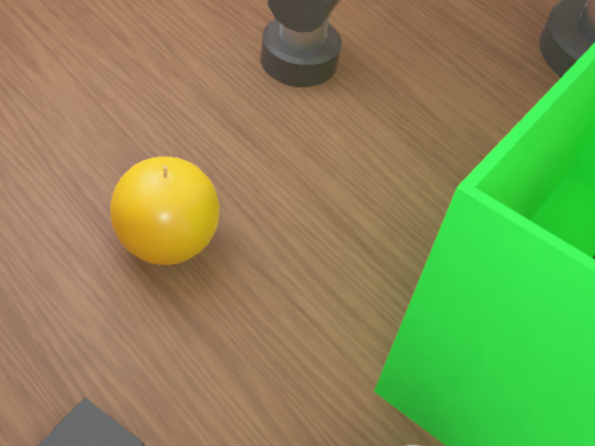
* **depth at the spot at pixel <399, 377> (millimeters):** 580
* **depth at the spot at pixel <581, 287> (millimeters):** 430
* **depth at the spot at pixel <345, 78> (millimeters):** 823
* **depth at the spot at pixel <140, 192> (millimeters):** 606
* **depth at the spot at pixel <558, 317> (millimeters):** 452
* **depth at the spot at pixel <77, 318> (millimeters):** 617
* **the spot at pixel <543, 190> distance from viewpoint (millimeters):** 690
